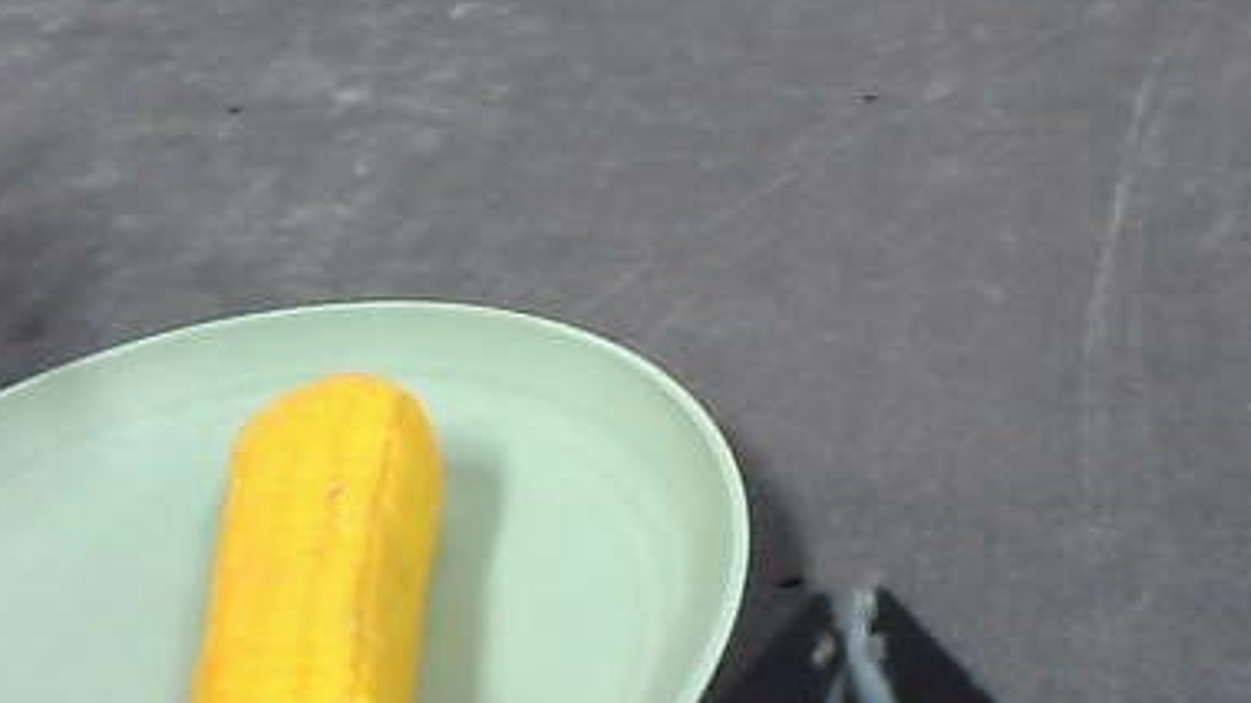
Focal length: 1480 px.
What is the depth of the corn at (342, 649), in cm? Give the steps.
Real span ≈ 3.6 cm
Edge pixels: (206, 634), (416, 658)
Span in pixels = √((416 − 206)² + (658 − 634)²) = 211 px
Distance = focal length × real span ÷ span in pixels = 1480 × 3.6 ÷ 211 = 25.3 cm
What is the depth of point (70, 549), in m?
0.330
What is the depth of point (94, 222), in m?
0.469
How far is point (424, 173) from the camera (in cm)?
48.8
